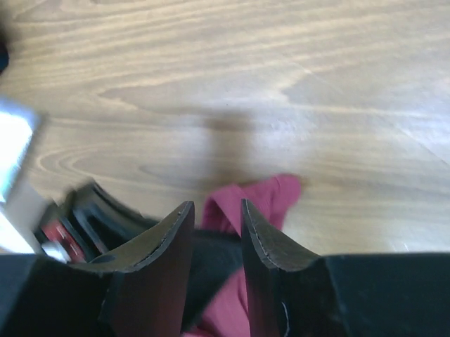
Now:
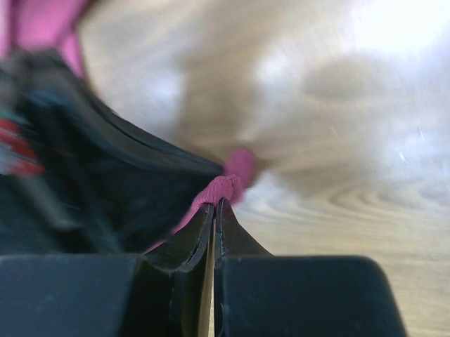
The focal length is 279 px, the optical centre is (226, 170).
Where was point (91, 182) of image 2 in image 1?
moved
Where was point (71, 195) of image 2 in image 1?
moved
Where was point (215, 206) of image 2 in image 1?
on the gripper
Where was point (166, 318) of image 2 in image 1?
on the gripper
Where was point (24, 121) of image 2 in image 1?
moved
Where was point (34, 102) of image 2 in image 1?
moved
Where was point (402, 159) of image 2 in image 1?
out of view
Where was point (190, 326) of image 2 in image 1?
on the gripper
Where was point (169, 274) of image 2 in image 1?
on the gripper
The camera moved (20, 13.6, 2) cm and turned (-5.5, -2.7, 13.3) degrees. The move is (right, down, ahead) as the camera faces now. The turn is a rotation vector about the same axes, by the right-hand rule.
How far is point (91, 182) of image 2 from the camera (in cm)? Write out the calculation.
Match in image 1: it moved, so can't triangulate
Depth ≈ 11.1 cm
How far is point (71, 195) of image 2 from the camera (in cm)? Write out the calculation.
Match in image 1: it moved, so can't triangulate
Depth ≈ 10.1 cm
